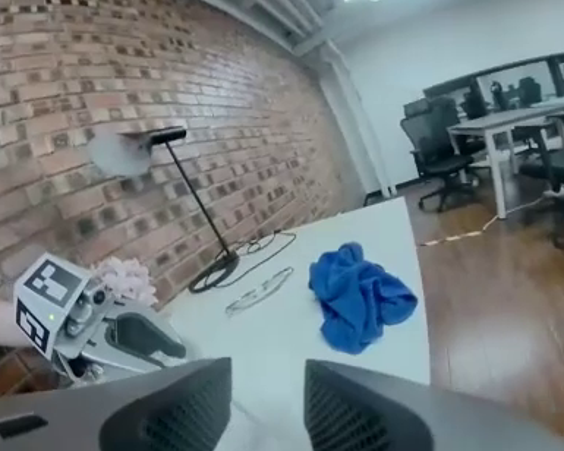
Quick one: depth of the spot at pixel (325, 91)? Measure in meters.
Looks like 3.30 m.

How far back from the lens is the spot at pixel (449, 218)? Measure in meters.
1.89 m from the camera.

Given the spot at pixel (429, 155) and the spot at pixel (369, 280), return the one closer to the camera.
The closer one is the spot at pixel (369, 280).

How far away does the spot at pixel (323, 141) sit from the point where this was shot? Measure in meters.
It's roughly 2.36 m from the lens.

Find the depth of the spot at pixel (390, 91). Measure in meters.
About 2.92 m from the camera.

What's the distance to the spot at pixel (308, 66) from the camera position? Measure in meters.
Close to 3.05 m.

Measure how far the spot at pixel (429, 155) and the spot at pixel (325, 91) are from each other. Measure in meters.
Approximately 1.94 m.

